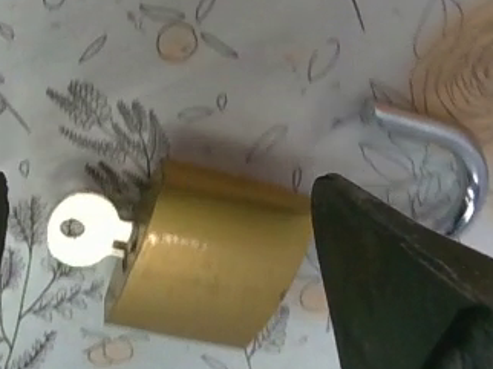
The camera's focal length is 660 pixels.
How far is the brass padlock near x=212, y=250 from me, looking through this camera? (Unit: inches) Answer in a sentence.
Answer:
Measured from the camera, the brass padlock near x=212, y=250 is 6.0 inches away.
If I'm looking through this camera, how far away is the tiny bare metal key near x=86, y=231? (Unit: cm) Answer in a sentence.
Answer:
The tiny bare metal key near x=86, y=231 lies at roughly 16.0 centimeters from the camera.
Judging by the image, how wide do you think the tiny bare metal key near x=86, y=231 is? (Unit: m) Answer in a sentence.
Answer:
Side to side, the width of the tiny bare metal key near x=86, y=231 is about 0.019 meters.
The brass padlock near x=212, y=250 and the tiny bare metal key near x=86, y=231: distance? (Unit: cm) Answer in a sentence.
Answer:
The brass padlock near x=212, y=250 and the tiny bare metal key near x=86, y=231 sit about 3.1 centimeters from each other.
